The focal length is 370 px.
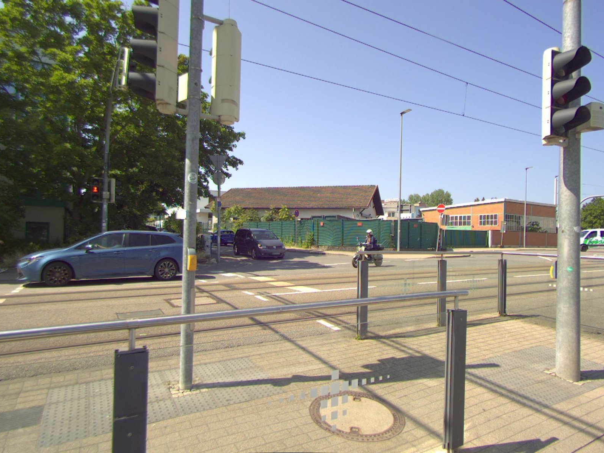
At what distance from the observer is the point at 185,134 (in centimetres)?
316

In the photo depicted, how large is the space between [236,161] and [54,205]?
34.7 feet

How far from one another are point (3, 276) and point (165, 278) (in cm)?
480

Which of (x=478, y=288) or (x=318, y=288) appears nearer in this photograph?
(x=318, y=288)

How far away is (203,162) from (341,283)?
1699cm

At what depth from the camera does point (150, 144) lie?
54.5 ft

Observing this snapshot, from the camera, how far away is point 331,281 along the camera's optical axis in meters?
9.51

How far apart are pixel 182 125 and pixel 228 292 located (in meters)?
4.95

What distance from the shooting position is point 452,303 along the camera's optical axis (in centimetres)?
697

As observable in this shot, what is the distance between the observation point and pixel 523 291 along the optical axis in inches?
334

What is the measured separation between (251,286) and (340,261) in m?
9.99

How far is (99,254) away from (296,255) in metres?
12.2

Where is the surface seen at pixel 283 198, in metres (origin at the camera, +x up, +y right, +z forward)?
(3.45, -2.38, 47.51)

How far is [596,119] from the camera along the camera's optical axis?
3654 millimetres

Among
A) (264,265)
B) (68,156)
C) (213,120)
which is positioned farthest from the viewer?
(264,265)

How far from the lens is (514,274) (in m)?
12.2

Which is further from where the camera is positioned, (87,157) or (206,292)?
(87,157)

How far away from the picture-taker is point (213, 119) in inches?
131

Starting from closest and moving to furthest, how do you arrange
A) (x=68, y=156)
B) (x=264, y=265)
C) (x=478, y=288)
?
1. (x=478, y=288)
2. (x=68, y=156)
3. (x=264, y=265)

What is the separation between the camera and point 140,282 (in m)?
9.76

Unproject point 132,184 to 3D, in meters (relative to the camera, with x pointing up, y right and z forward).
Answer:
(2.05, -8.65, 18.79)

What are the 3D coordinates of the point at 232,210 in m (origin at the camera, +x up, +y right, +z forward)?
(1.88, -8.53, 45.17)

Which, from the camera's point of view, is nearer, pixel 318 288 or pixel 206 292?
pixel 206 292
